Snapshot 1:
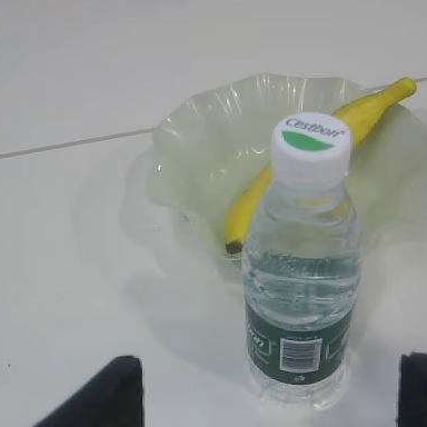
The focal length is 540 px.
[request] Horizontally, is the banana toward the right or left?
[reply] Right.
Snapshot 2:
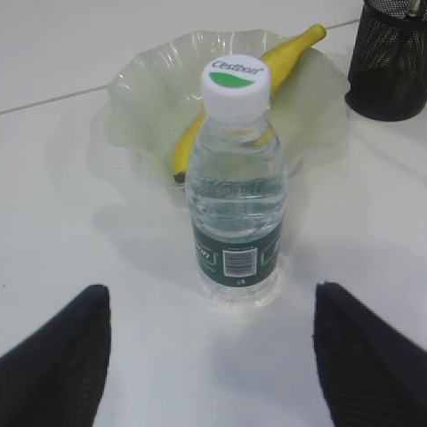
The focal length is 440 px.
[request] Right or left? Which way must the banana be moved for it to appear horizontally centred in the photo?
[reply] Left.
